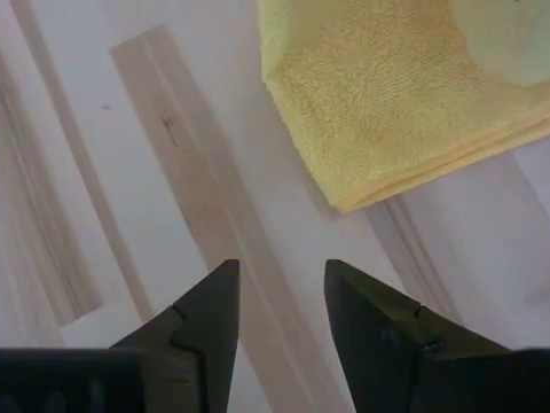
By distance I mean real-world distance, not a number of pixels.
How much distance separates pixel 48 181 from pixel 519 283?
0.857 feet

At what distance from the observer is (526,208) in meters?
0.205

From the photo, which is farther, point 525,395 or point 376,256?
point 376,256

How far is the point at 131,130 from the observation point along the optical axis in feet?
0.684

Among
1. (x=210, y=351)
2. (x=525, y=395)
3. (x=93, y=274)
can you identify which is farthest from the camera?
(x=93, y=274)

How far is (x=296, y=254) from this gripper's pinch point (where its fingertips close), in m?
0.091

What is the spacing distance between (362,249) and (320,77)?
0.325ft

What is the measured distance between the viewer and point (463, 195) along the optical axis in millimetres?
206

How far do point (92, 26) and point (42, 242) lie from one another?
0.433 ft

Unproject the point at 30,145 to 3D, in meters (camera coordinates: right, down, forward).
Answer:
(-0.143, -0.036, 0.207)

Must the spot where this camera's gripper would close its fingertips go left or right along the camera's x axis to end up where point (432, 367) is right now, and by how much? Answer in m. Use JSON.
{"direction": "right", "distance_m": 0.021}

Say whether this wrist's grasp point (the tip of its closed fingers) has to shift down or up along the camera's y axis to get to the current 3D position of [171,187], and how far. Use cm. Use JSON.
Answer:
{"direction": "up", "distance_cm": 3.0}

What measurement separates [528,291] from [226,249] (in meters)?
0.158

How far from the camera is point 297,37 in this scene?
21.6 cm

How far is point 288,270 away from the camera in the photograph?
198 millimetres

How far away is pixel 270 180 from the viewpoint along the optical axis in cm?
20.5

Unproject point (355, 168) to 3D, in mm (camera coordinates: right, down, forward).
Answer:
(43, -21, 206)

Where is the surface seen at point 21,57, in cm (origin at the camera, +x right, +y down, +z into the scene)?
(-15.4, -9.0, 21.4)

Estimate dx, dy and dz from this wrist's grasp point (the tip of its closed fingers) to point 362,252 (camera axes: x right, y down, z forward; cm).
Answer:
(4.3, 0.5, 9.1)

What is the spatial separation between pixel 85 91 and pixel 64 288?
0.114m

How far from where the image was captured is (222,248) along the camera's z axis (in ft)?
0.655

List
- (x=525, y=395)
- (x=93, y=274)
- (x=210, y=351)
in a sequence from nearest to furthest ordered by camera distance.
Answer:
(x=525, y=395)
(x=210, y=351)
(x=93, y=274)

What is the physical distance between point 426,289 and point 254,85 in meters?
0.145

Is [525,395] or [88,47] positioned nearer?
[525,395]

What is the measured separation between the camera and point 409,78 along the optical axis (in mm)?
215

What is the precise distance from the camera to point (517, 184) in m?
0.207

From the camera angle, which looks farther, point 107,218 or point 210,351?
point 107,218
